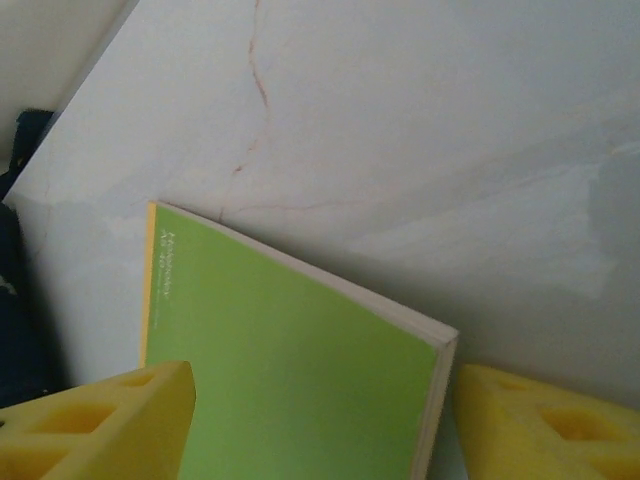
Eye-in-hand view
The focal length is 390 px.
The green book at 321,375 lies ahead of the gripper tips, along the gripper axis, by 0.6 centimetres.
